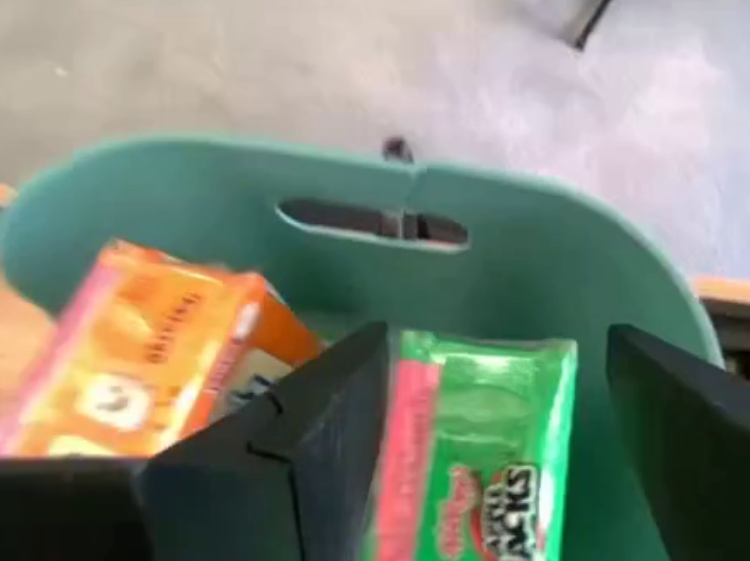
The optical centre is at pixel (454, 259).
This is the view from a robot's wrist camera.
Give me the position of the green snack packet, taking the gripper's closed fingertip point as the reference, in metres along the camera axes (x right, y down, z forward).
(-0.005, 0.022, -0.003)
